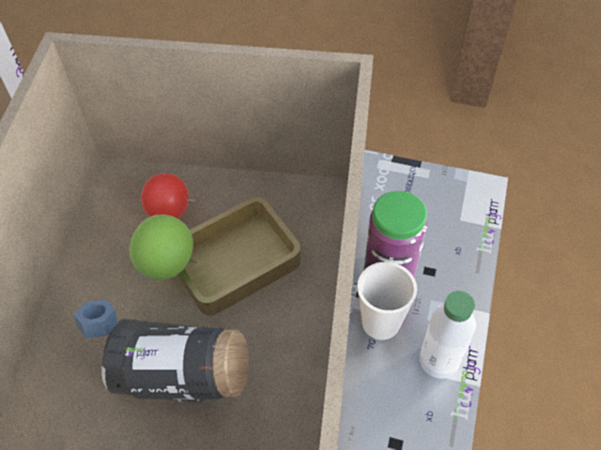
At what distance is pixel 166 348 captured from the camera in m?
0.657

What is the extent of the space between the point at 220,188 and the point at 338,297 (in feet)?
1.301

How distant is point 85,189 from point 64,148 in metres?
0.095

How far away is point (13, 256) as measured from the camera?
30.58 inches

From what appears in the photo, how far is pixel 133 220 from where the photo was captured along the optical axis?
935 millimetres

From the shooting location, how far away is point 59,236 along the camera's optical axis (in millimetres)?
892

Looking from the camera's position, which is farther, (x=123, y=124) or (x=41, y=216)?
(x=123, y=124)

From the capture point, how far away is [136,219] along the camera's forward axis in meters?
0.936

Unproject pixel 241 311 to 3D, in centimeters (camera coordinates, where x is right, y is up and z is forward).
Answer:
(-7.3, -10.9, 85.2)

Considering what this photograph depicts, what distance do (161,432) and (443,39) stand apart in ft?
6.845

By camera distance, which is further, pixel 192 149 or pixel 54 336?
pixel 192 149

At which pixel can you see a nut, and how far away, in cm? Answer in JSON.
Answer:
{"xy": [96, 319], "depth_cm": 73.5}

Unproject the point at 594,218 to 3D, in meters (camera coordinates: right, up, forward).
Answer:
(0.882, 0.018, 2.040)

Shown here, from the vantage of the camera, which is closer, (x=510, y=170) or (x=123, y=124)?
(x=123, y=124)

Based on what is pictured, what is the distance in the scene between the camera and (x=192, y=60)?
82.3 cm

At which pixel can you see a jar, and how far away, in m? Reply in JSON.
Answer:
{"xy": [186, 363], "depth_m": 0.645}

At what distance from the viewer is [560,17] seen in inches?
101.29

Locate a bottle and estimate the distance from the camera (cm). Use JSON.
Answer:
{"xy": [448, 335], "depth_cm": 71.7}

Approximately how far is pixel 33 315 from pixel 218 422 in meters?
0.269

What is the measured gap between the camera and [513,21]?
2565 mm
